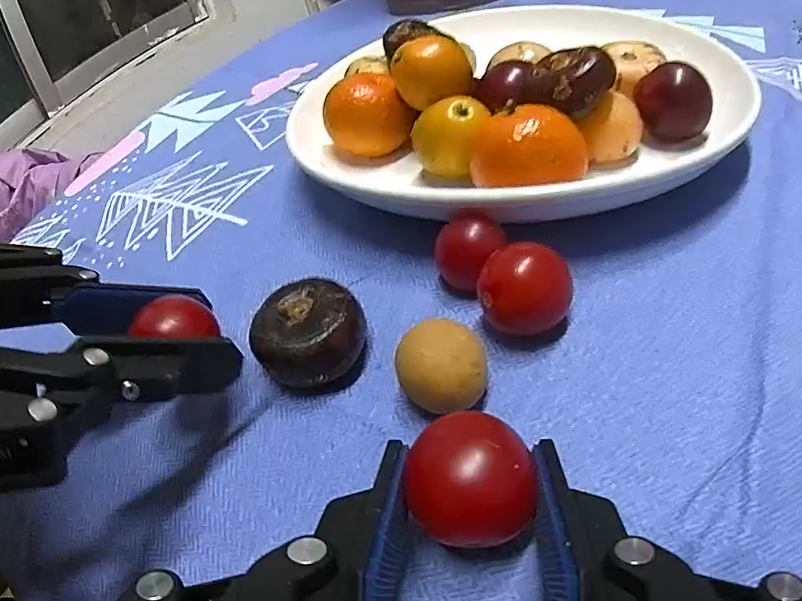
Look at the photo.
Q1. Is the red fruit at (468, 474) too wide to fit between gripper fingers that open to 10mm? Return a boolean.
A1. true

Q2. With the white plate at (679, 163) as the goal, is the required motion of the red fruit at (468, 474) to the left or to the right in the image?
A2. right

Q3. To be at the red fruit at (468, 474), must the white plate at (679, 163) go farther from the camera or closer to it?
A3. closer

